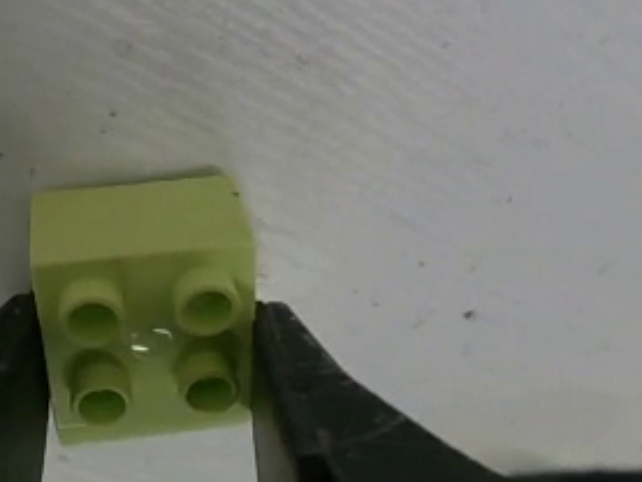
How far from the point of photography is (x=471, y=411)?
0.19m

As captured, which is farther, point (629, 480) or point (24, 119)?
point (24, 119)

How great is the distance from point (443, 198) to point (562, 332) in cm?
4.7

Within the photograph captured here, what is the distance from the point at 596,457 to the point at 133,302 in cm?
13.0

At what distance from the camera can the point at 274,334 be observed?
125 mm

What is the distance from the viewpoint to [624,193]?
6.80 inches

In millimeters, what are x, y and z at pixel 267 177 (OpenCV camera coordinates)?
(-9, -10, 146)

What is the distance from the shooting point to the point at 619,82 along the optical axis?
0.16 metres

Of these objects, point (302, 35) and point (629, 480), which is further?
point (302, 35)

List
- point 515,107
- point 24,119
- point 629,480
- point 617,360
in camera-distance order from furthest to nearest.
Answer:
point 617,360 > point 515,107 > point 24,119 > point 629,480

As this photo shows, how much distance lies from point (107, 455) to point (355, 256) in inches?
2.39

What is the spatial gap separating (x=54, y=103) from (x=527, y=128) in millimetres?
78

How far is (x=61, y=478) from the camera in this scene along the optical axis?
0.17 metres

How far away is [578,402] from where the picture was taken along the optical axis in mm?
203

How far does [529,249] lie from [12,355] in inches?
3.89

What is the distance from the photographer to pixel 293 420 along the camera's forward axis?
3.78 inches

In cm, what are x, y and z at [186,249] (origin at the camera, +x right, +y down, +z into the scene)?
(-1.9, 0.1, 12.8)

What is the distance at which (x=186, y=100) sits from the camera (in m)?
0.13

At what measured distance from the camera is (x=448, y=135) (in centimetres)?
15.3

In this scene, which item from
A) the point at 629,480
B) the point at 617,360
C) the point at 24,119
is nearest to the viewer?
the point at 629,480

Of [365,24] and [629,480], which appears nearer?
[629,480]

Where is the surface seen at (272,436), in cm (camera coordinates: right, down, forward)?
(-0.6, 2.5, 11.6)
